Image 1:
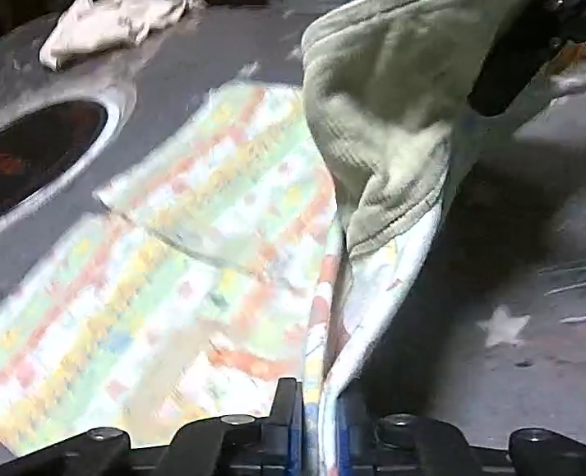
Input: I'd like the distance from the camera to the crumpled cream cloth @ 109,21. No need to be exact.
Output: 725 mm.
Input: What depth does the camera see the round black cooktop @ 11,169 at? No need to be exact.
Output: 556 mm.
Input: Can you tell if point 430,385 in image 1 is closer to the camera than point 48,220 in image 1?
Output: Yes.
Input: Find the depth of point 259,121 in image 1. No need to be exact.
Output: 434 mm.
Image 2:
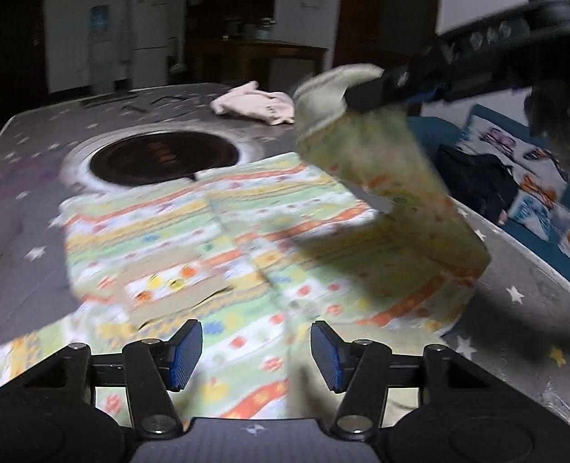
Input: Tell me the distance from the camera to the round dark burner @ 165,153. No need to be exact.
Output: 489 mm.
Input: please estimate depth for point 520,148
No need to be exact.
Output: 1252 mm.
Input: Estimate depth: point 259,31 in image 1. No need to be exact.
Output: 624 mm.
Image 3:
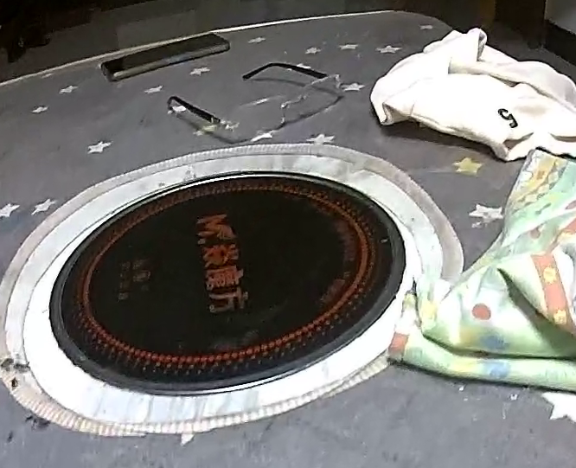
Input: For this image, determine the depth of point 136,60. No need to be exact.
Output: 821 mm.
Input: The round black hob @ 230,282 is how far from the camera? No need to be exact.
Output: 402 mm.
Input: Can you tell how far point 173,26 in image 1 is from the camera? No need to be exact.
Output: 738 mm.
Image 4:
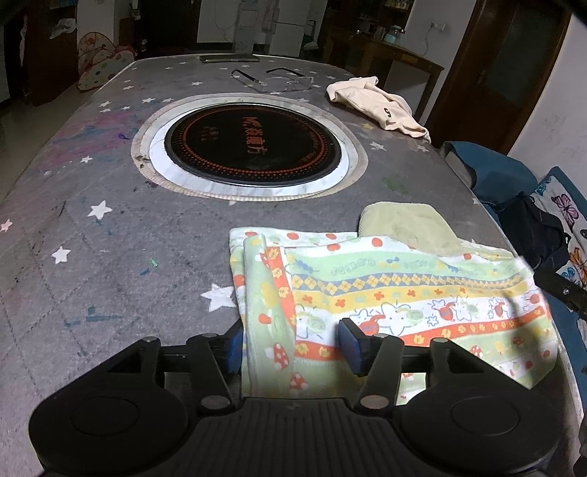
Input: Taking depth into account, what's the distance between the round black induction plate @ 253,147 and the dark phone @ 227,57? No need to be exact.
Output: 510 mm.
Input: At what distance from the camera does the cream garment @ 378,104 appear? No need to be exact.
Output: 431 mm.
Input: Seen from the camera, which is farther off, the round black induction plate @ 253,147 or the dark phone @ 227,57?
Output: The dark phone.
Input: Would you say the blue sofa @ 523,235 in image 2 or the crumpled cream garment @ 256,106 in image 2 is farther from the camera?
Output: The blue sofa.
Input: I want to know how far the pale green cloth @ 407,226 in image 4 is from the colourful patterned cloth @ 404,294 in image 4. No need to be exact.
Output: 83 mm.
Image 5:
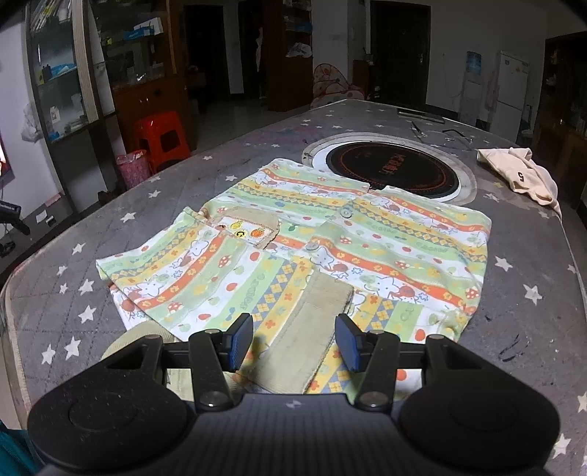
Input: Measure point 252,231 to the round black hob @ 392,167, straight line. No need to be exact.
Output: 286 mm.
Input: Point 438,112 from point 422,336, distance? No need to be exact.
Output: 4908 mm.
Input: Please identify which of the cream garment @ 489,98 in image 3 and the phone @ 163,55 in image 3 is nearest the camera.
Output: The cream garment.
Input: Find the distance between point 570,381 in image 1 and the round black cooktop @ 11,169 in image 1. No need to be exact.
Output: 528 mm.
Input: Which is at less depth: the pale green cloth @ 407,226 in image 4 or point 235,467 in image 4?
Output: Point 235,467 in image 4.
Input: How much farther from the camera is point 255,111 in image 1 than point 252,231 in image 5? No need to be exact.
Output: 166 mm.
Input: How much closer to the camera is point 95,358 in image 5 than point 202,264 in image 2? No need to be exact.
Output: 97 mm.
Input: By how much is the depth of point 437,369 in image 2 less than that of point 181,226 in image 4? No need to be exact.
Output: 130 mm.
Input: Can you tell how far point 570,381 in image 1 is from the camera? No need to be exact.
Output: 222 mm.
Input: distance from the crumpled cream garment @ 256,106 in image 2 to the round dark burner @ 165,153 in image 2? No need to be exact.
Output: 243 mm.
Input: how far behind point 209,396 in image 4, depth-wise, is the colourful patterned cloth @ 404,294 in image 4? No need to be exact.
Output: 122 mm.
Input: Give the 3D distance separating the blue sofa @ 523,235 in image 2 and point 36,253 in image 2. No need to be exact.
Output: 1472 mm.
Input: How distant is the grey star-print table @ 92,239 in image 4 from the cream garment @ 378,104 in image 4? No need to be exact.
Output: 488 mm.
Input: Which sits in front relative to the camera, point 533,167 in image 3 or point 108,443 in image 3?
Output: Point 108,443 in image 3.
